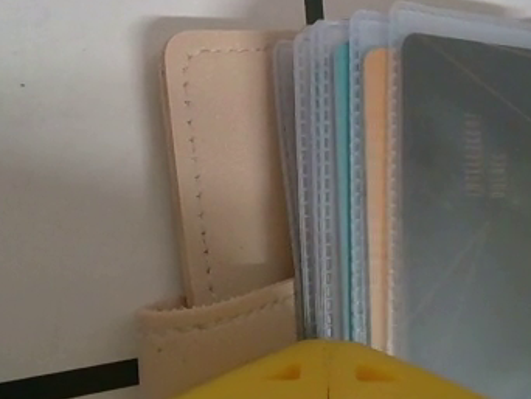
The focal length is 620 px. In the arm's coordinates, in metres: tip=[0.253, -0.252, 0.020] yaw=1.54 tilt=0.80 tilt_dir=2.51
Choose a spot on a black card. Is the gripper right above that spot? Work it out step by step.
Black card: pixel (494, 221)
Going straight down, the gripper lands at: (289, 359)
Error right in the image ≈ 0.031 m
Error up in the image ≈ 0.023 m
Image right, in the arm's axes = (cos(yaw), sin(yaw)) = (cos(1.54), sin(1.54)) = (0.031, 1.000)
Image up, in the arm's axes = (-sin(yaw), cos(yaw)) = (-1.000, 0.031)
Move = error right × image right + error up × image up = 0.031 × (0.031, 1.000) + 0.023 × (-1.000, 0.031) = (-0.022, 0.032) m
New position = tip + move = (0.253, -0.252) + (-0.022, 0.032) = (0.231, -0.220) m
Distance to move = √((-0.022)² + 0.032²) = 0.039 m
Lined up (within 0.02 m)? 0.039 ≥ 0.02, so no
